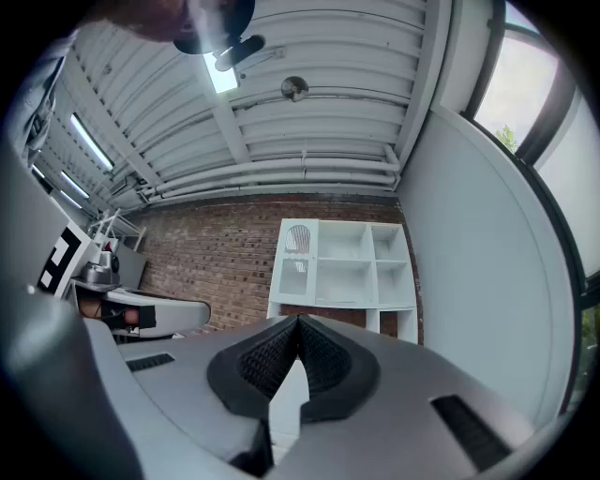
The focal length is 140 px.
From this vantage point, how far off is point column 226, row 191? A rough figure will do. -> 1.7 m.
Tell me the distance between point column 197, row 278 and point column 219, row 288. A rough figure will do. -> 0.3 m.
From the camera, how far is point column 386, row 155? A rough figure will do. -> 1.3 m.
